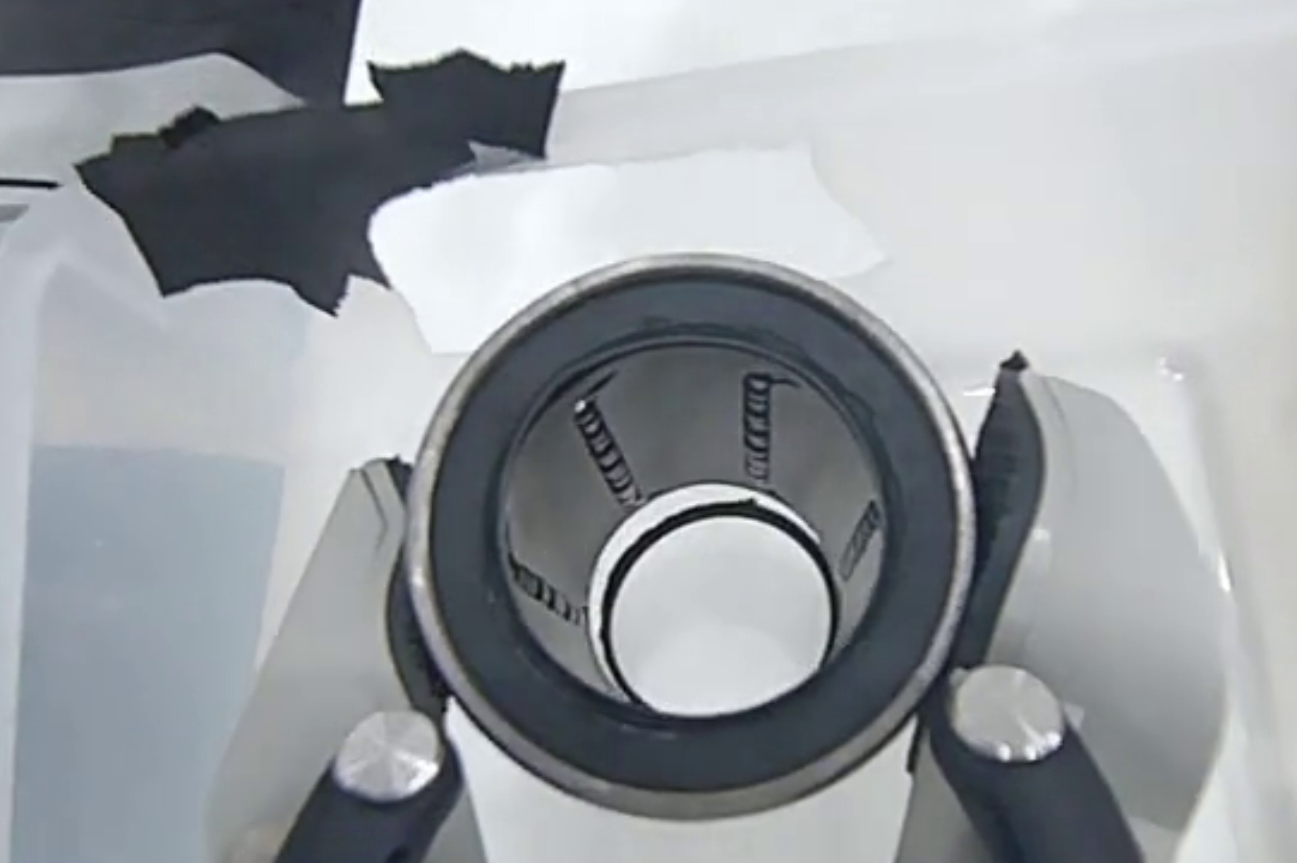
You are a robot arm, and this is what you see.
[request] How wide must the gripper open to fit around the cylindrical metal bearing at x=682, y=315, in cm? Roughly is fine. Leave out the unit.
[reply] 5
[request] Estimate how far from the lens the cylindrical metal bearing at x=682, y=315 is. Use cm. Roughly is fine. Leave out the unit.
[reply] 11
